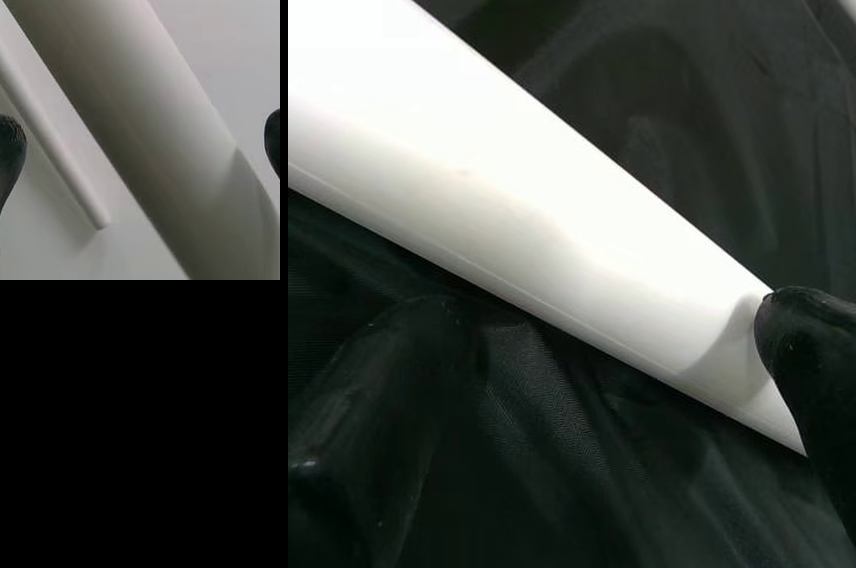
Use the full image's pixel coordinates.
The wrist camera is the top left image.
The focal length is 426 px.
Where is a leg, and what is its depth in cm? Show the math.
Position in the image: (111, 75)
Edge pixels: (82, 118), (179, 54)
Apparent span = sqrt((179 - 82)**2 + (118 - 54)**2) = 116 px
Physical span ~ 2.4 cm
Distance from the camera = focal length * physical span / apparent span = 426 * 2.4 / 116 = 8.8 cm
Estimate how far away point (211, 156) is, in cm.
8.5
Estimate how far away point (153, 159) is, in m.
0.083
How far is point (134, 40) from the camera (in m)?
0.083
